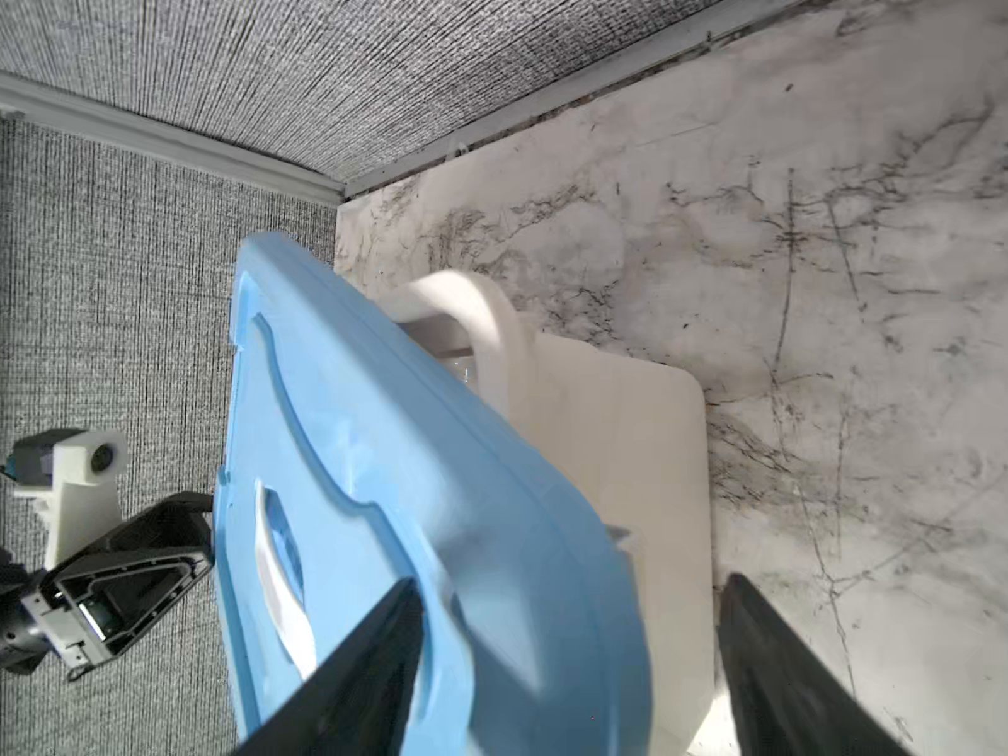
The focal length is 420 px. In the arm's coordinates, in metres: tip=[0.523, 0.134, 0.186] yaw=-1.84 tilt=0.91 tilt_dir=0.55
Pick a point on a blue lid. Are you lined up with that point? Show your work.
Blue lid: pixel (385, 481)
Spot straight below the gripper: (558, 604)
Error right in the image ≈ -0.042 m
Error up in the image ≈ 0.023 m
Image right, in the arm's axes = (cos(yaw), sin(yaw)) = (cos(-1.84), sin(-1.84)) = (-0.266, -0.964)
Image up, in the arm's axes = (-sin(yaw), cos(yaw)) = (0.964, -0.266)
Move = error right × image right + error up × image up = -0.042 × (-0.266, -0.964) + 0.023 × (0.964, -0.266) = (0.033, 0.034) m
New position = tip + move = (0.523, 0.134) + (0.033, 0.034) = (0.556, 0.168) m
Length of the move = √(0.033² + 0.034²) = 0.047 m
Lined up (within 0.02 m)? 0.047 ≥ 0.02, so no
